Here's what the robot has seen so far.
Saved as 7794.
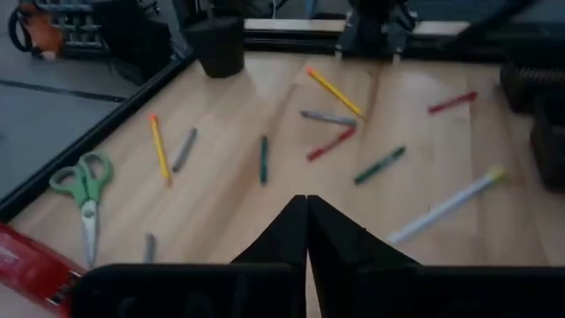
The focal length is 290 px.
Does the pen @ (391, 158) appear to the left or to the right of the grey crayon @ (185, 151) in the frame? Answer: Right
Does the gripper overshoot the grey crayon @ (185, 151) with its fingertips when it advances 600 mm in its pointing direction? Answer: Yes
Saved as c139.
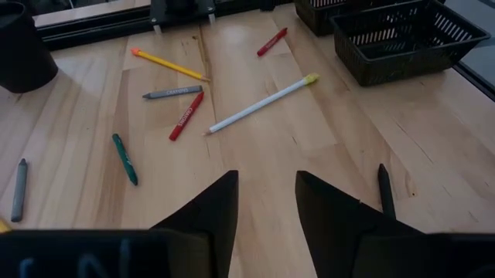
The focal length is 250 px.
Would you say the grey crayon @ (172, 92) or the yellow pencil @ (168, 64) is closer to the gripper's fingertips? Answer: The grey crayon
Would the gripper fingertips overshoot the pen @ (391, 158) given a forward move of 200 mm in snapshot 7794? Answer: No
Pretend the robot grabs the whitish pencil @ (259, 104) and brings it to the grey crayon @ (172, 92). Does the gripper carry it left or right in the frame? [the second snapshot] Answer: Left
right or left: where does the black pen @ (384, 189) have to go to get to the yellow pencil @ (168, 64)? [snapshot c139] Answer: Left
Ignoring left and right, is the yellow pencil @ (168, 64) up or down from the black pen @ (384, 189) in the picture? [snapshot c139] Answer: Up
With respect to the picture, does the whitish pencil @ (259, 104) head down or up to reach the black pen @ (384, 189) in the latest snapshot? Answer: Down
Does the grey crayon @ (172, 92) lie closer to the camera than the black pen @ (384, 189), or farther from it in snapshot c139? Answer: Farther
